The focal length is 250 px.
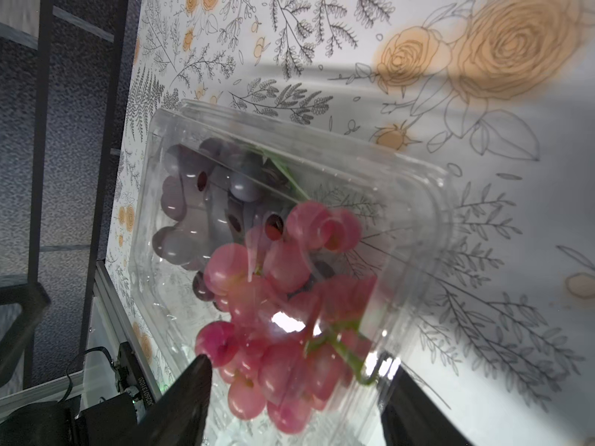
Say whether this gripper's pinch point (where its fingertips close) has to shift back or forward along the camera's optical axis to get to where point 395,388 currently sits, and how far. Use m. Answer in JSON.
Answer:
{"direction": "back", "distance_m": 0.024}

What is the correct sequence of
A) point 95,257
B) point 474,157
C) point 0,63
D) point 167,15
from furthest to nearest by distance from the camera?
point 95,257 > point 0,63 > point 167,15 > point 474,157

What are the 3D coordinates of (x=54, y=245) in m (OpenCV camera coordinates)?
(-0.446, 0.039, 0.442)

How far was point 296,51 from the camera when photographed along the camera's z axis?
0.173 meters

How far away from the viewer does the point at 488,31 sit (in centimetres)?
10.8

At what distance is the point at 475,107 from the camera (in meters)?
0.110

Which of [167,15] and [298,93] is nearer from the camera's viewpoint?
[298,93]

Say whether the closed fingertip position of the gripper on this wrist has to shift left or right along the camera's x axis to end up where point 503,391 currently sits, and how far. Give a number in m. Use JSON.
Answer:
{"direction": "right", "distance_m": 0.085}

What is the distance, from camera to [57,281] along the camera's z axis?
0.467m

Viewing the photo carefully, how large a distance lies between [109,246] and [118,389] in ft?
0.720

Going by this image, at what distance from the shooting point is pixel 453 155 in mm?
115

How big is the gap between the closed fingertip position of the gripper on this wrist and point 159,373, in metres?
0.295

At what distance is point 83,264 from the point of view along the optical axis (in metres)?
0.488

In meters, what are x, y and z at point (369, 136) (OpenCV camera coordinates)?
(0.040, -0.044, 0.139)

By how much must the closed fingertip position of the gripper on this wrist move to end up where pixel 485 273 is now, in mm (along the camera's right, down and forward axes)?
(81, -32, 12)

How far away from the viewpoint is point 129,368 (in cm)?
34.7

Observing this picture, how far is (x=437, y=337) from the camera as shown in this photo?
0.117m

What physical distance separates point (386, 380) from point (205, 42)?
296 mm

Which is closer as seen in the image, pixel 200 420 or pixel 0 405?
pixel 200 420

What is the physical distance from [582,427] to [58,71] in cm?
60.7

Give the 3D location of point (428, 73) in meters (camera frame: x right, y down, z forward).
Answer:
(0.062, -0.066, 0.122)

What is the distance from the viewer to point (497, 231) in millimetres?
105

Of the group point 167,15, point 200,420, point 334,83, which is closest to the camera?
point 200,420

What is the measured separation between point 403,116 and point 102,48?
1.641ft

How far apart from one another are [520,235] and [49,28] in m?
0.570

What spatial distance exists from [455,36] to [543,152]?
6.0 cm

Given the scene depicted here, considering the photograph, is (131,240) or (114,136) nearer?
(131,240)
